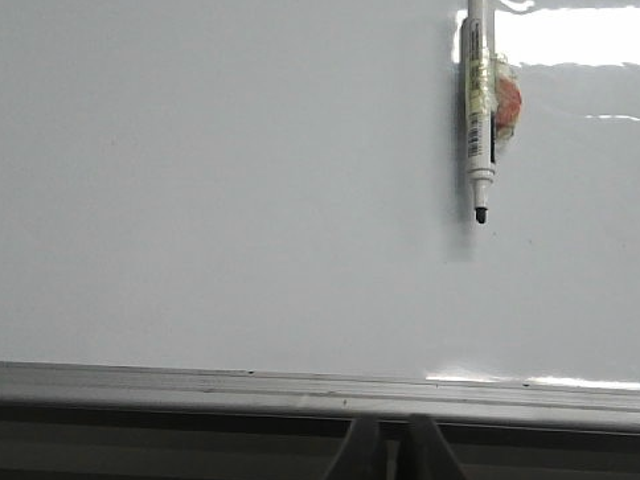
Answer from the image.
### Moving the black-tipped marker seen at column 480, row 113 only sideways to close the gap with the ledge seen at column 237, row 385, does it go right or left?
left

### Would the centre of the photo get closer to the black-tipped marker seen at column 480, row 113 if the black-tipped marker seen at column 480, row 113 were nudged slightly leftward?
yes

